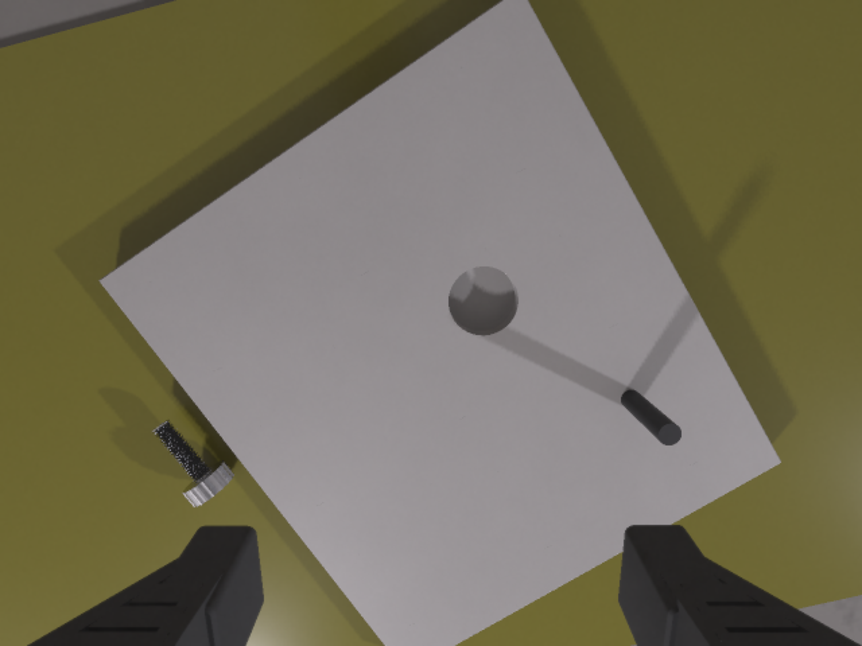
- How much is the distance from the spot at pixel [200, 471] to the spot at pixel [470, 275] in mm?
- 134 mm.
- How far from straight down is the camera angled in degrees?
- 12°.
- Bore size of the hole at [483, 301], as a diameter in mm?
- 27 mm.
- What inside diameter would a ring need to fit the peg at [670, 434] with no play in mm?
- 8 mm.
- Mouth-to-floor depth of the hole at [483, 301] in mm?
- 9 mm.
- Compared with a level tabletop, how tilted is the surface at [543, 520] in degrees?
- 0°.
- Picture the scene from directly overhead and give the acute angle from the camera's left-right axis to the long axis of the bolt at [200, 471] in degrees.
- 56°.
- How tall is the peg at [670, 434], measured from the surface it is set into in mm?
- 35 mm.
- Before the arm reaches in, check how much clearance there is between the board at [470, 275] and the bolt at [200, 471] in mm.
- 7 mm.
